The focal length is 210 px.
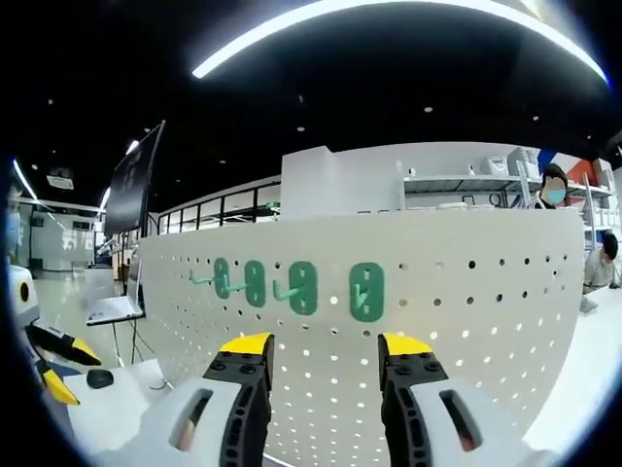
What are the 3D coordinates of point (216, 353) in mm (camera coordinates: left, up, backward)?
(139, -149, -212)

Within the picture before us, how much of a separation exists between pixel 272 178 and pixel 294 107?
1754mm

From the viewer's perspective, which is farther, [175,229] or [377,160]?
[175,229]

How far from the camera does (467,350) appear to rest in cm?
11.1

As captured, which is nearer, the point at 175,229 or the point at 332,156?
the point at 332,156

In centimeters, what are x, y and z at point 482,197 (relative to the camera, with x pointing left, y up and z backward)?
(-211.1, 54.9, -208.4)

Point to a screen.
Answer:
(131, 196)

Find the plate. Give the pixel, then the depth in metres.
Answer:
(466,321), 0.114 metres

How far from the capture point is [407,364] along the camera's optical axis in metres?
0.074

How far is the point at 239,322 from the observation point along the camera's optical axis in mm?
193

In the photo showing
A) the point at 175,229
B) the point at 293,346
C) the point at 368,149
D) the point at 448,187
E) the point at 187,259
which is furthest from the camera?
the point at 175,229

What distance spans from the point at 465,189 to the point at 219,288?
2.696 m

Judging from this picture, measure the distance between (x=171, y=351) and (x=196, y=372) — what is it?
96 mm

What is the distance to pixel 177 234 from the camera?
25.1cm

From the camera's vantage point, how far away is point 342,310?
152 mm

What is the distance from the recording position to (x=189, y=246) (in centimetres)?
23.5

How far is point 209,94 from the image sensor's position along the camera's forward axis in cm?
164.2

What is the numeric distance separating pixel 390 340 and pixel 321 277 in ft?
0.250

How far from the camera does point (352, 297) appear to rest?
0.490 feet
